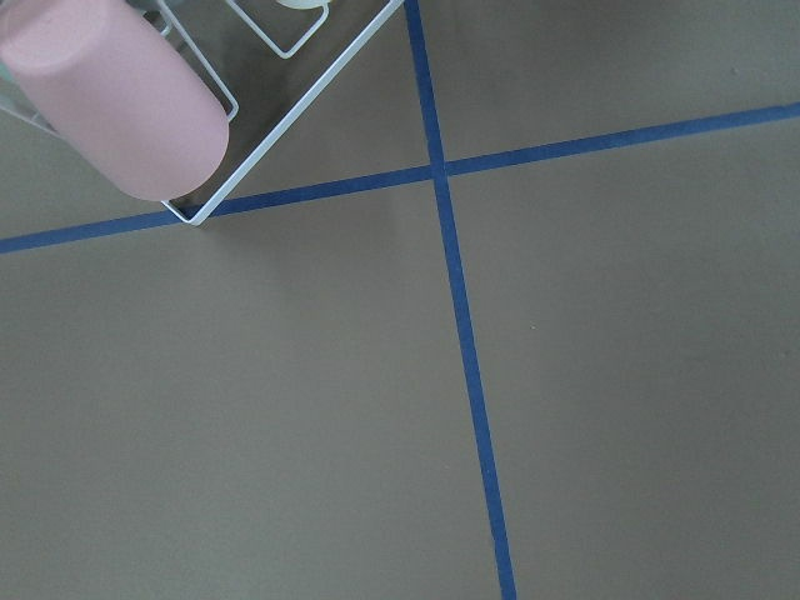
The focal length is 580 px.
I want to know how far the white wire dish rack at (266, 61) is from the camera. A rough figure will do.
40 cm
